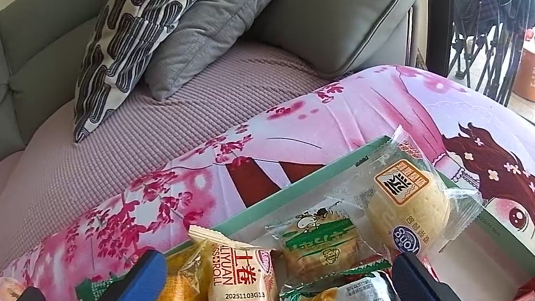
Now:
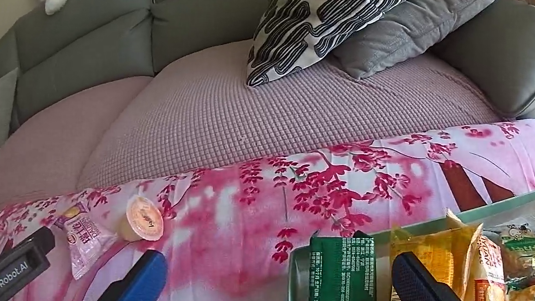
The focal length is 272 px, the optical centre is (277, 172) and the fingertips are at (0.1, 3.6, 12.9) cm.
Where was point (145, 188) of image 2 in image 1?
[15, 268]
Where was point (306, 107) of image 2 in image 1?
[115, 149]
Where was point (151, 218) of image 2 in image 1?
[17, 293]
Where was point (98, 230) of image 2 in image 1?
out of view
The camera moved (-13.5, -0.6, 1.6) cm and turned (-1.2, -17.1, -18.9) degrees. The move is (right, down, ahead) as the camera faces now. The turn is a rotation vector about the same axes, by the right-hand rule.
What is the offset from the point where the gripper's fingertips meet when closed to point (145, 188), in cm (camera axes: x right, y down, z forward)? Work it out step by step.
Same point in image 1: (15, 268)
Lens distortion: too large to triangulate
Depth by eye ≈ 29.8 cm
Right of the camera ≈ -15.8 cm
Down from the camera ≈ 1.9 cm
From the fingertips = (right, down, depth) - fingertips = (-15.8, 1.9, 29.8) - (0.1, 3.6, 12.9) = (-15.9, -1.7, 16.9) cm
If I closed now, would that point be between the fingertips? no
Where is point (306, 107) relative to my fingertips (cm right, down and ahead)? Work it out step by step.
Same point in image 1: (115, 149)
Lens distortion: too large to triangulate
Depth by eye ≈ 35.9 cm
Right of the camera ≈ 4.0 cm
Down from the camera ≈ -8.8 cm
From the fingertips = (right, down, depth) - fingertips = (4.0, -8.8, 35.9) - (0.1, 3.6, 12.9) = (3.9, -12.4, 23.0) cm
If I closed now, would that point be between the fingertips? no
